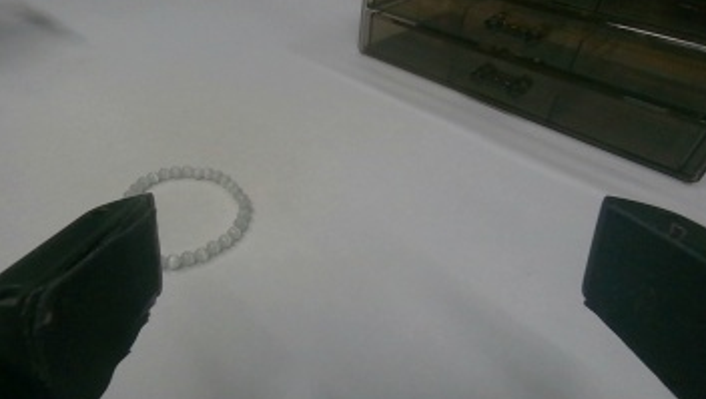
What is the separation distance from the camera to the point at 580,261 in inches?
7.83

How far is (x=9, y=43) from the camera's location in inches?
12.95

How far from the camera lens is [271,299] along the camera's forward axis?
172 mm

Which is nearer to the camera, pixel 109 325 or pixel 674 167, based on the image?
pixel 109 325

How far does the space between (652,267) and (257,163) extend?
0.190m

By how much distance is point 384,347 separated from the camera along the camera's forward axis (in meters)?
0.160

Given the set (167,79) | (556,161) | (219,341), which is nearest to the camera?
(219,341)

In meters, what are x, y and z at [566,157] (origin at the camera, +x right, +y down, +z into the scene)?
(0.123, -0.025, 0.258)

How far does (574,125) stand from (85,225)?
0.270m

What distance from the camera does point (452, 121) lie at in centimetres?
28.0

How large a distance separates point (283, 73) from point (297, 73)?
1.0cm

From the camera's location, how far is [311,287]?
17.7 cm

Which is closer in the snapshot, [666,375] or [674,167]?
[666,375]

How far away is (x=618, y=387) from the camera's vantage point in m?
0.156

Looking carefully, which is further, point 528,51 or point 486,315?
point 528,51

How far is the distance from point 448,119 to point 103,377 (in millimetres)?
251

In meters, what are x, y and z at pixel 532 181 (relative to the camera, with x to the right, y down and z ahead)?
(0.096, -0.010, 0.239)

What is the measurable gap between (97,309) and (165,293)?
4.51 inches

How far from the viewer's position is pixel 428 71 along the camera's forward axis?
31.5 cm

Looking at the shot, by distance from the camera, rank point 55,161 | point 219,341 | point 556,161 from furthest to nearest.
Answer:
point 556,161
point 55,161
point 219,341

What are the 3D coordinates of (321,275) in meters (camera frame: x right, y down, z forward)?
(-0.013, 0.032, 0.182)

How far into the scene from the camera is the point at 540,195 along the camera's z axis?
231mm

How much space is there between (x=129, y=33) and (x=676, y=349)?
40.7 centimetres
